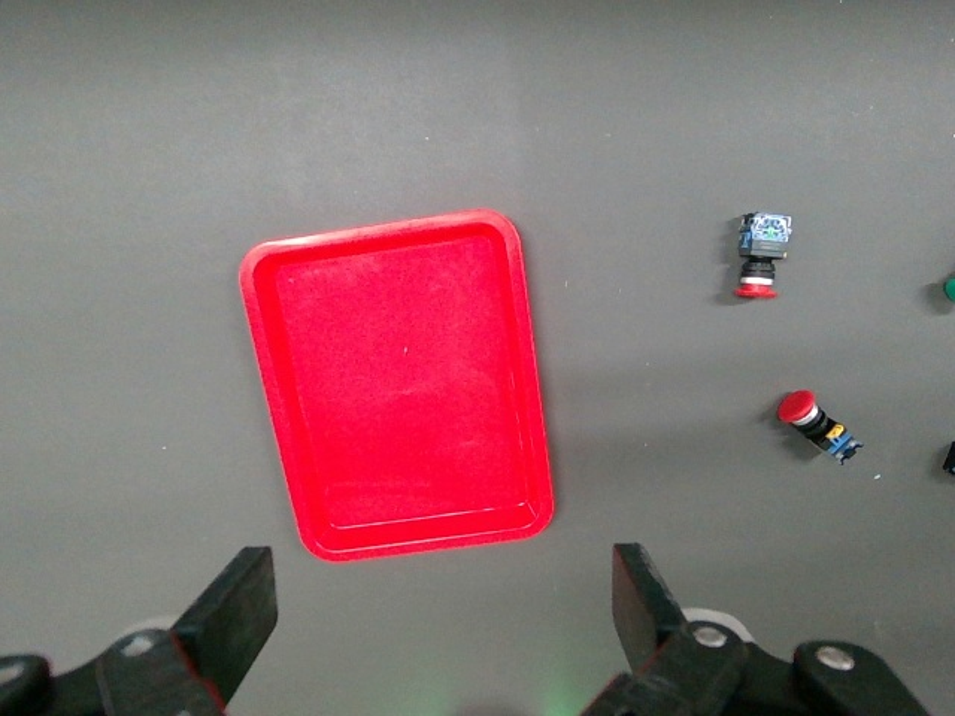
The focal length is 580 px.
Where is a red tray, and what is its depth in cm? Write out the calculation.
Location: (393, 339)
Edge pixels: (374, 225), (424, 549)
Size in pixels = sqrt((424 - 374)**2 + (549 - 225)**2) = 328 px
Real size ~ 33.4 cm
Depth = focal length * real size / size in pixels = 580 * 33.4 / 328 = 59.1 cm
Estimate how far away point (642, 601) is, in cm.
12.0
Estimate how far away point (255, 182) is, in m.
0.547
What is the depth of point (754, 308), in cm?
57.2
